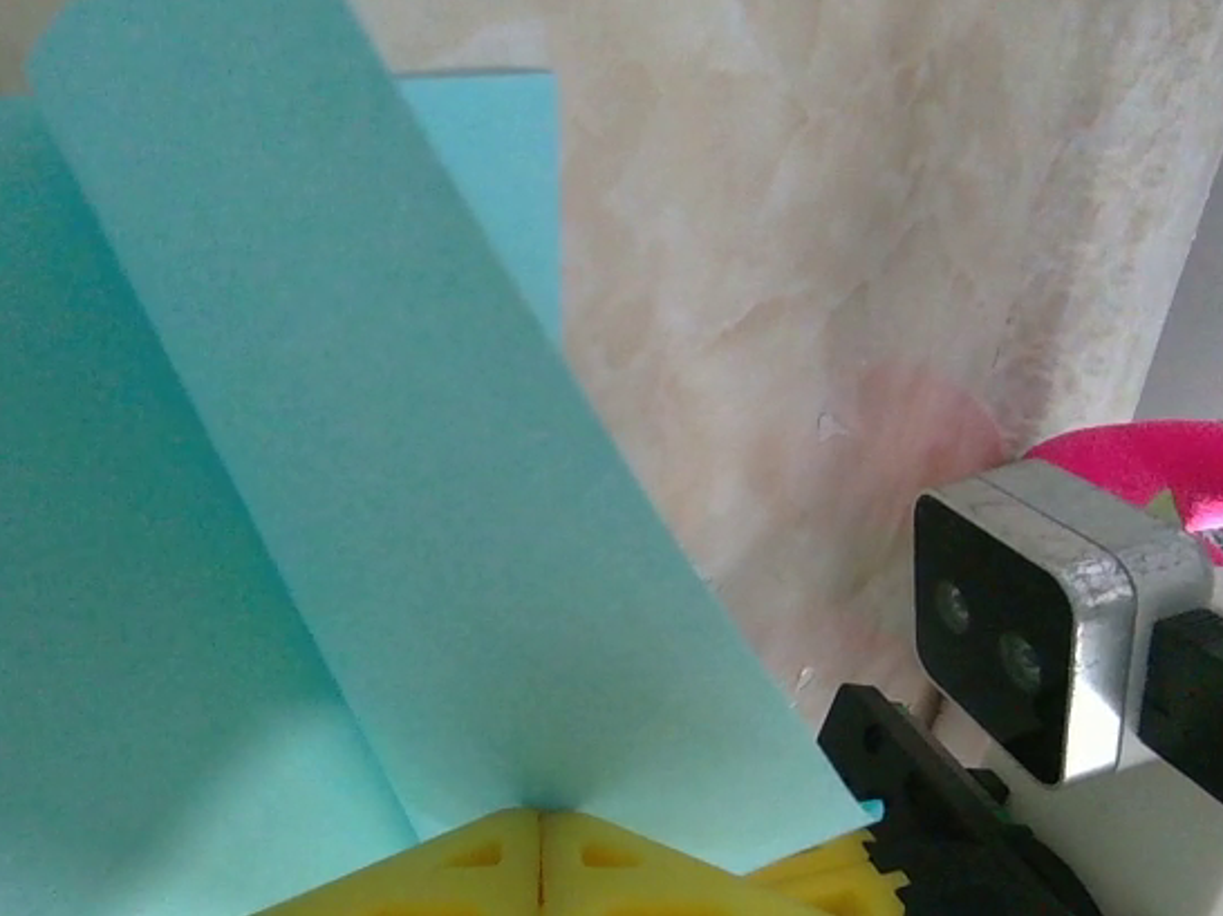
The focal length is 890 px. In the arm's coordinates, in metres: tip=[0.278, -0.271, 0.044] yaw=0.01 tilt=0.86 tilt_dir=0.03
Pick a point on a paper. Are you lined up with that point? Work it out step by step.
Paper: at (527, 648)
Spot straight below the gripper: (360, 737)
Error right in the picture ≈ -0.004 m
Error up in the picture ≈ 0.029 m
Picture right, in the arm's axes = (cos(yaw), sin(yaw)) = (cos(0.01), sin(0.01)) = (1.000, 0.010)
Picture up, in the arm's axes = (-sin(yaw), cos(yaw)) = (-0.010, 1.000)
Move = error right · picture right + error up · picture up = -0.004 · (1.000, 0.010) + 0.029 · (-0.010, 1.000) = (-0.004, 0.029) m
Target = tip + move = (0.278, -0.271) + (-0.004, 0.029) = (0.274, -0.242) m
Length of the move = √((-0.004)² + 0.029²) = 0.029 m
Lined up (within 0.02 m)? 0.029 ≥ 0.02, so no
